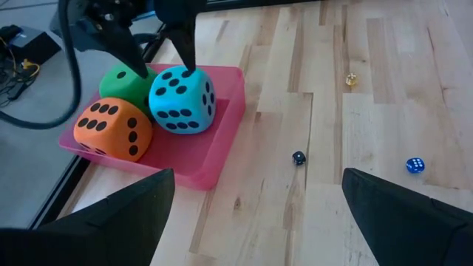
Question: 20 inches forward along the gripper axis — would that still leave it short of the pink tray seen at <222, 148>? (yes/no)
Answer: No

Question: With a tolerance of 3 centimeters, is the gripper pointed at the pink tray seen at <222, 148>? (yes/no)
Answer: No

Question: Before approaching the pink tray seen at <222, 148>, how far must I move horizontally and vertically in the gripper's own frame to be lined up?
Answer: Left by 1.3 inches, then down by 3.0 inches

